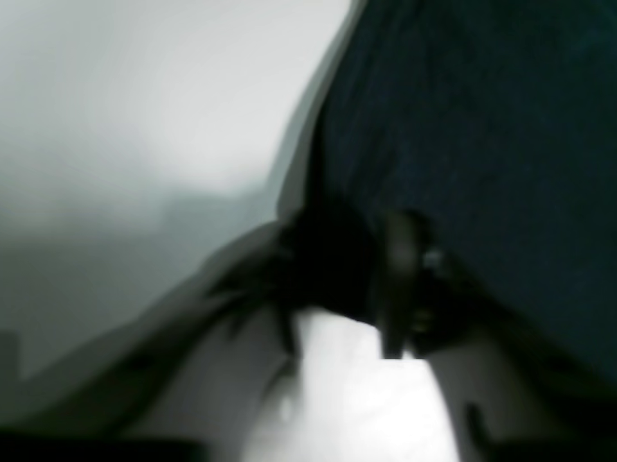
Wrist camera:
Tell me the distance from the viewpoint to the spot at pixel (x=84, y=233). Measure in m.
Approx. 0.115 m.
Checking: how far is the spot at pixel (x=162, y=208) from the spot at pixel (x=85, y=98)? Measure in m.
Approx. 0.044 m.
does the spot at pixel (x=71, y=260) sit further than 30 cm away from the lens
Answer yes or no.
No.
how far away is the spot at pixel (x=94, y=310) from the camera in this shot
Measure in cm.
Approx. 11.1 cm.
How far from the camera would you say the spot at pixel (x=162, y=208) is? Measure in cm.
Approx. 12.0 cm.
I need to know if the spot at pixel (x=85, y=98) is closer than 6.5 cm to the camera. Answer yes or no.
No.
